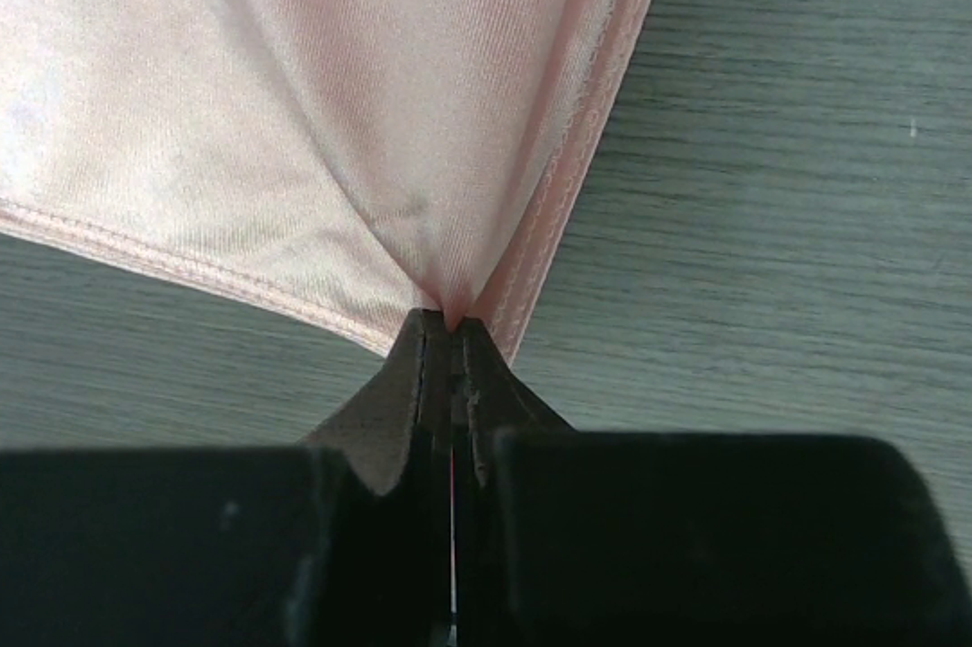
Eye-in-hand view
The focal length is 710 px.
**Compared with the jaws, is the cloth at <291, 63> on the left or the right? Return JSON.**
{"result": "left"}

**What advance is still needed to bring the fingertips level with the cloth at <291, 63>, in cm? Return JSON.**
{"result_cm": 3.6}

